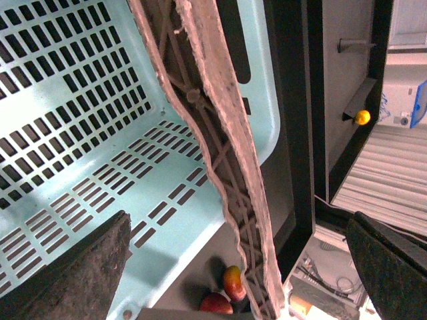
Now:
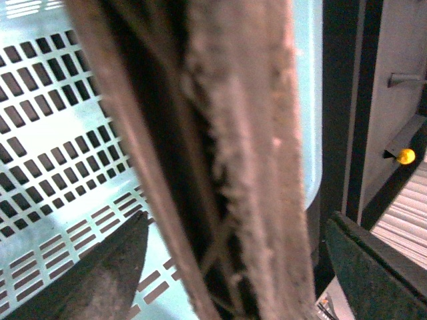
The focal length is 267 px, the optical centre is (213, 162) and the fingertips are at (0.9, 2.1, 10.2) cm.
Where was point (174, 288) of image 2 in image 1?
[160, 231]
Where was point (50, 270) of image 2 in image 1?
[40, 239]
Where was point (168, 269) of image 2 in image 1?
[153, 218]
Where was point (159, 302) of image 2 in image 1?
[149, 243]
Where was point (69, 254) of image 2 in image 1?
[57, 223]
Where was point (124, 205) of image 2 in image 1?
[103, 174]
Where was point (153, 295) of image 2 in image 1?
[142, 239]
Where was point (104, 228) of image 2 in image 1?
[87, 196]
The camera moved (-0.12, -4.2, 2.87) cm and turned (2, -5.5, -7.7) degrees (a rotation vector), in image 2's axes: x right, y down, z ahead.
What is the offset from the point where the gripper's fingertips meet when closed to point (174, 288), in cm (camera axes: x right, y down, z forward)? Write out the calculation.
In image 1: (160, 231)
Lens distortion: small
Without the rotation = (160, 231) rotated by (-2, 5.5, 7.7) degrees = (177, 234)
Disparity in y = 234 - 288 = -54 px
Pixels from centre = 234 - 162 = 72 px
Depth = (focal length * move down - pixels from centre * move ahead) / disparity = (267 * (-4.2) - 72 * 2.87) / (-54) = (-1121.4 - 206.64) / (-54) = -1328.04 / (-54) = 24.6 cm
Right of the camera = (x - centre x) * depth / focal length = (174 - 213) * 24.6 / 267 = -3.6 cm
Down from the camera = (y - centre y) * depth / focal length = (288 - 162) * 24.6 / 267 = 11.6 cm
Offset = (right, down, depth) - fingertips = (-3.6, 11.6, 24.6) - (0.9, 2.1, 10.2) = (-4.5, 9.5, 14.4) cm
Would the fingertips close on that exact spot? no
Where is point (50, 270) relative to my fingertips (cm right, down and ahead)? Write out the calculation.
In image 1: (40, 239)
Lens distortion: small
Without the rotation = (40, 239) rotated by (-2, 5.5, 7.7) degrees = (64, 223)
Disparity in y = 223 - 270 = -47 px
Pixels from centre = 223 - 162 = 61 px
Depth = (focal length * move down - pixels from centre * move ahead) / disparity = (267 * (-4.2) - 61 * 2.87) / (-47) = (-1121.4 - 175.07) / (-47) = -1296.47 / (-47) = 27.6 cm
Right of the camera ≈ -17.0 cm
Down from the camera ≈ 11.3 cm
Offset = (right, down, depth) - fingertips = (-17.0, 11.3, 27.6) - (0.9, 2.1, 10.2) = (-17.9, 9.2, 17.4) cm
Would the fingertips close on that exact spot? no
